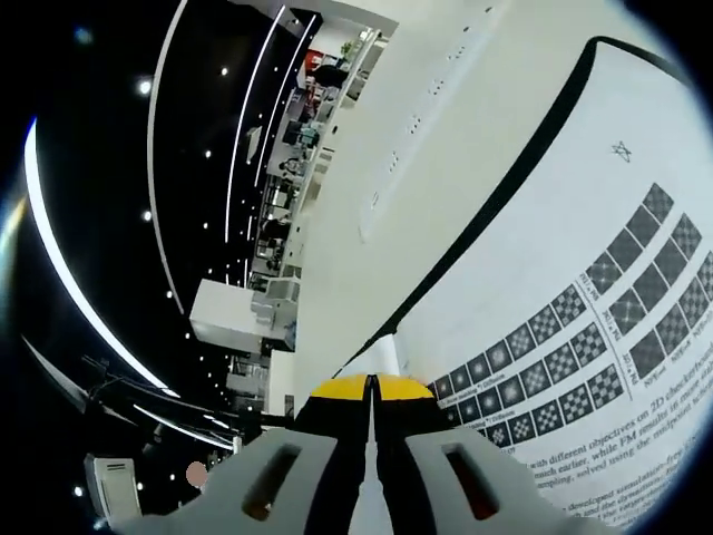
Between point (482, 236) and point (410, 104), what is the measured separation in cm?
19.1

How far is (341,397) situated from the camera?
8.4cm

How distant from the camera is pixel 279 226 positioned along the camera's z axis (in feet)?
14.55

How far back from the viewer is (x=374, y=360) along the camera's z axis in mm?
141

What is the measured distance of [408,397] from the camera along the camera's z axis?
3.32 inches

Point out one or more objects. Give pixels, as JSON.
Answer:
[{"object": "printed page", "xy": [579, 333]}]

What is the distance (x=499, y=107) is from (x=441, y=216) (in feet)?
0.23

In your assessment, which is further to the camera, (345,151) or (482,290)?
(345,151)

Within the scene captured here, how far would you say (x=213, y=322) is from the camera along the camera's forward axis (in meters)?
3.58

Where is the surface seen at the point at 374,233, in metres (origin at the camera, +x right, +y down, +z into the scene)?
(0.008, -0.036, 0.211)

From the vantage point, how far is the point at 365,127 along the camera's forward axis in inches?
14.03

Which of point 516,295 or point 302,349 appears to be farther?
point 302,349

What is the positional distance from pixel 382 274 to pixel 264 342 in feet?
14.39

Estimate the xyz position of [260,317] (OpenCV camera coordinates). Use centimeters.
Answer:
(-181.9, 76.0, 370.5)

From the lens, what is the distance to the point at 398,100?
231 mm

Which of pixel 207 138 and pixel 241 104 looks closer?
pixel 207 138

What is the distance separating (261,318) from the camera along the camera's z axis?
373.5 cm

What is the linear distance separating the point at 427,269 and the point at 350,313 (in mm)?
119
